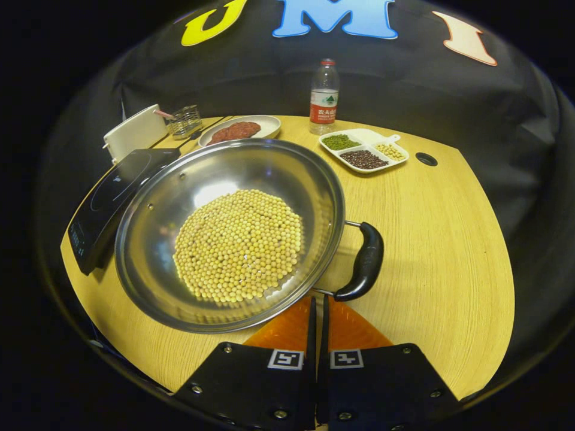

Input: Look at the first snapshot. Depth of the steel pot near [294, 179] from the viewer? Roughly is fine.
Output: It's 0.23 m away.
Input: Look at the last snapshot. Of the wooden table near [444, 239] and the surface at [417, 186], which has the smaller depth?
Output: Should be the wooden table near [444, 239].
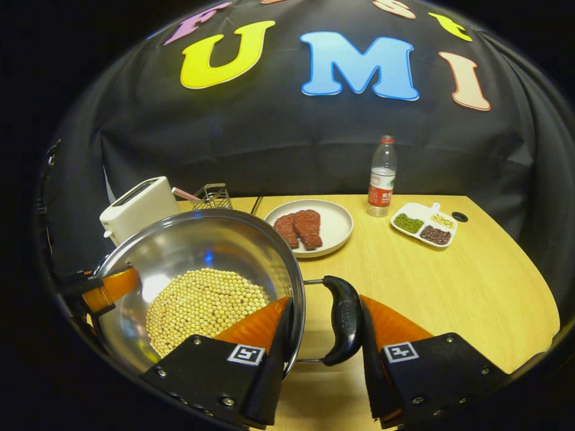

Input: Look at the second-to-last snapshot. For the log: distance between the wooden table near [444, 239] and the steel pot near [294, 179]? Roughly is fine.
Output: It's about 0.22 m.
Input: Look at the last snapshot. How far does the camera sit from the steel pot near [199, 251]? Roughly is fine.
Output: It's about 0.23 m away.
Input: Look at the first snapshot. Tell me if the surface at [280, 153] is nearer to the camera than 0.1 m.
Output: no
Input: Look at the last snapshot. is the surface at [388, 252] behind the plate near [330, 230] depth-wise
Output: no
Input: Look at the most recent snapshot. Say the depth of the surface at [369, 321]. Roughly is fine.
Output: Maybe 0.09 m.
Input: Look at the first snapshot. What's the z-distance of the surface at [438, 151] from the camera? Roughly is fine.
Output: Roughly 0.34 m.
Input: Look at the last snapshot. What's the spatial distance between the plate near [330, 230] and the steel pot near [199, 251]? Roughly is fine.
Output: They're about 0.29 m apart.
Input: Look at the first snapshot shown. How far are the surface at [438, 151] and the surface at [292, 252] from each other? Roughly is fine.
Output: Approximately 0.45 m.
